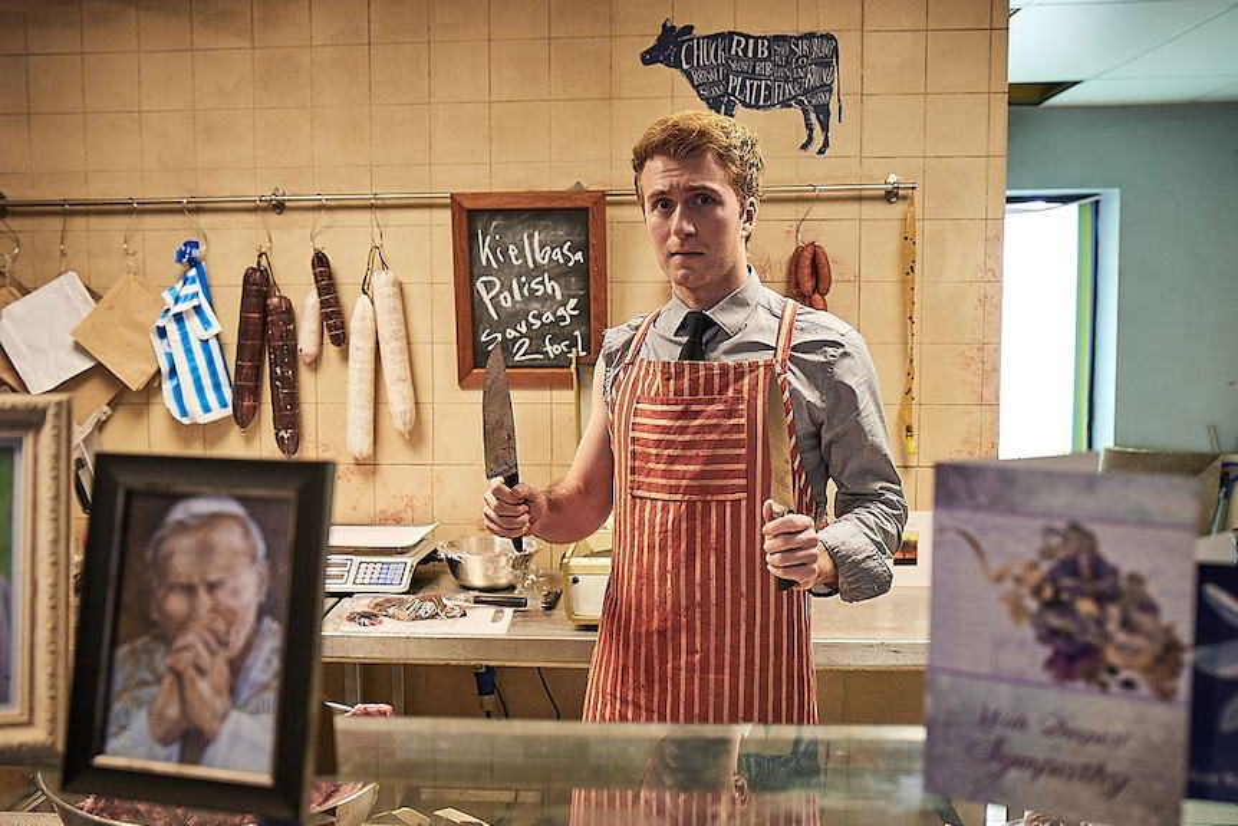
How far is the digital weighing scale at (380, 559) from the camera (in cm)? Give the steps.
Opposite edges: (329, 550), (435, 549)
Real span ≈ 31.0 cm
Apparent span = √((435 − 329)² + (550 − 549)²) = 106 px
Focal length ≈ 970 px
Distance from the camera = focal length × real span / apparent span = 970 × 31.0 / 106 = 283.7 cm
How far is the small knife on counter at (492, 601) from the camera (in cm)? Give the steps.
Opposite edges: (465, 597), (528, 602)
Real span ≈ 17.9 cm
Apparent span = √((528 − 465)² + (602 − 597)²) = 63 px
Distance from the camera = focal length × real span / apparent span = 970 × 17.9 / 63 = 275.6 cm
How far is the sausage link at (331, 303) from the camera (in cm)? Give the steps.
Opposite edges: (319, 249), (338, 347)
Real span ≈ 32.3 cm
Apparent span = √((338 − 319)² + (347 − 249)²) = 100 px
Distance from the camera = focal length × real span / apparent span = 970 × 32.3 / 100 = 313.3 cm
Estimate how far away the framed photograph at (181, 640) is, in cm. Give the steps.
Opposite edges: (197, 455), (199, 810)
Real span ≈ 22.8 cm
Apparent span = √((199 − 197)² + (810 − 455)²) = 355 px
Distance from the camera = focal length × real span / apparent span = 970 × 22.8 / 355 = 62.3 cm
